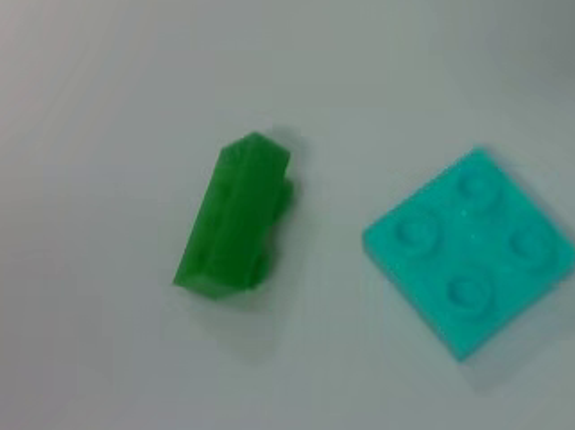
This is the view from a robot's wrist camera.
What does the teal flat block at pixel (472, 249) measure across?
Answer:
0.034 m
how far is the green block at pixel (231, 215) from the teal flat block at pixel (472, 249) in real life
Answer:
0.048 m
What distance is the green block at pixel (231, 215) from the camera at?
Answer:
0.214 m
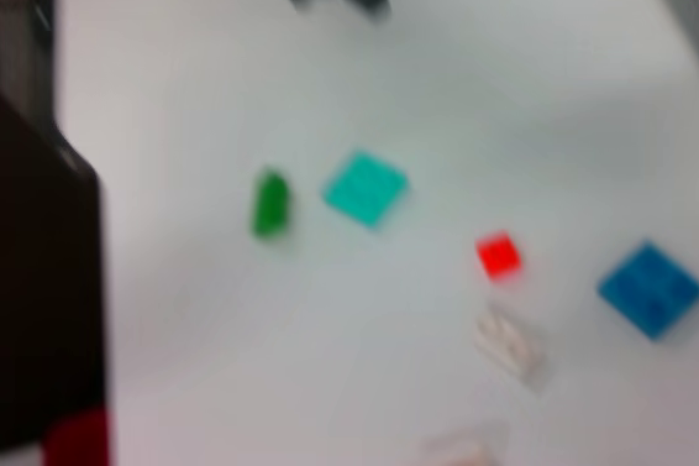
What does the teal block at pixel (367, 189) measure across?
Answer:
0.032 m
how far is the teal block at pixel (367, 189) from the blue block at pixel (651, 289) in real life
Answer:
0.135 m
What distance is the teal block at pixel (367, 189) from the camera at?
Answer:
0.359 m
